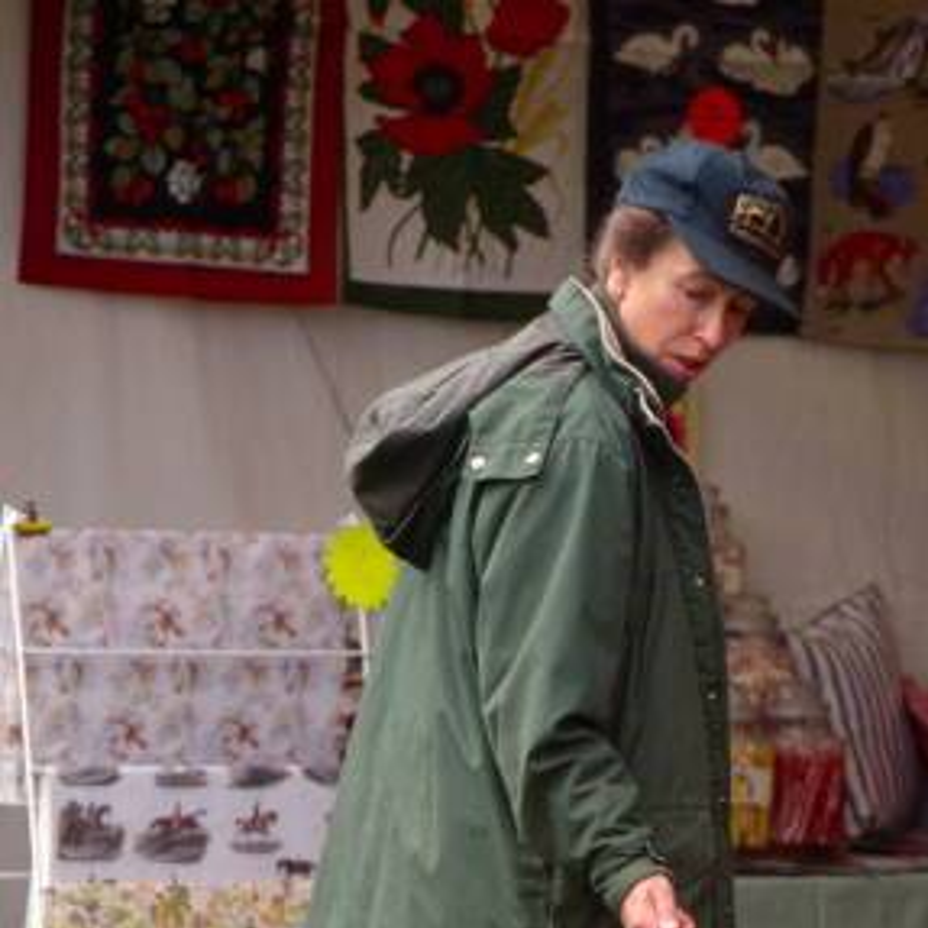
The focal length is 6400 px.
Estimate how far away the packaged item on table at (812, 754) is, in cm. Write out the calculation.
Edges: (798, 674), (798, 854)
Actual size ≈ 33.8 cm
Apparent size = 854 - 674 = 180 px
Depth = focal length × actual size / apparent size = 6400 × 33.8 / 180 = 1201.8 cm
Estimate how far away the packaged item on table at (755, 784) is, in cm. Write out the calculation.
Edges: (752, 732), (752, 852)
Actual size ≈ 22.4 cm
Apparent size = 852 - 732 = 120 px
Depth = focal length × actual size / apparent size = 6400 × 22.4 / 120 = 1194.7 cm
